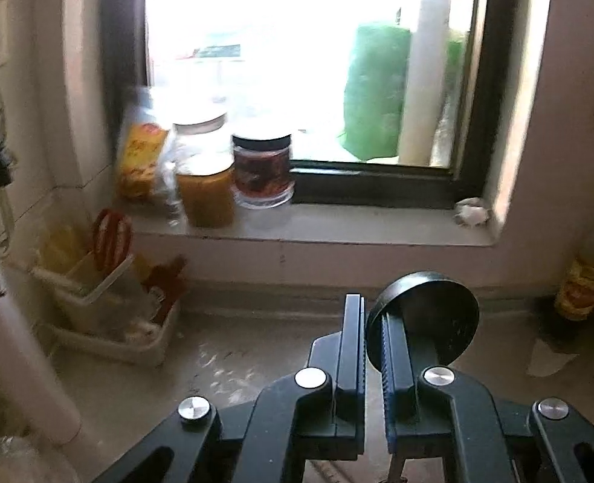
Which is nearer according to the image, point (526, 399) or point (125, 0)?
point (526, 399)

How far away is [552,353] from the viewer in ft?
1.401

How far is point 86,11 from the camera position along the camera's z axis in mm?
390

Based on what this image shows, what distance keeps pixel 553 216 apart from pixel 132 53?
2.170 ft

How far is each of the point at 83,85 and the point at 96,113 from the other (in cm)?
5.5

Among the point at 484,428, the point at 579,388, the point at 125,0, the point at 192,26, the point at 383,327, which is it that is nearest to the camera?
the point at 484,428

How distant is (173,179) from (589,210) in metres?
0.597

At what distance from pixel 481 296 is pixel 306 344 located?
26.2cm

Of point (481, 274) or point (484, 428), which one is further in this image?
point (481, 274)

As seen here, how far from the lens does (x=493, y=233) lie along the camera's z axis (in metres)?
0.466

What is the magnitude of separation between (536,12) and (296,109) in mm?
423

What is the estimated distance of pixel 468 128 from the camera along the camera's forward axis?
465 mm

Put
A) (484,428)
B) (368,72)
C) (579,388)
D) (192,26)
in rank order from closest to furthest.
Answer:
(484,428), (579,388), (192,26), (368,72)

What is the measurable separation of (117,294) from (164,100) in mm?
286

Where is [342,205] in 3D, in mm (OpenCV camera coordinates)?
(67, -54, 549)

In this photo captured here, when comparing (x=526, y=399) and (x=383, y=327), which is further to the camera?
(x=526, y=399)

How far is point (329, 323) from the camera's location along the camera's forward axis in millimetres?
520

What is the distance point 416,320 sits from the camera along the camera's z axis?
0.116 metres

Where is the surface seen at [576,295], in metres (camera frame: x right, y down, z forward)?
(0.387, 0.088, 0.412)

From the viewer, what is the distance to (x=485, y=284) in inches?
19.42

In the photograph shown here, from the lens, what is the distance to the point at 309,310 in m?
0.524

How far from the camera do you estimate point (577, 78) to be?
316 mm

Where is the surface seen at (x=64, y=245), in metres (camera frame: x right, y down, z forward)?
(-0.334, 0.014, 0.456)
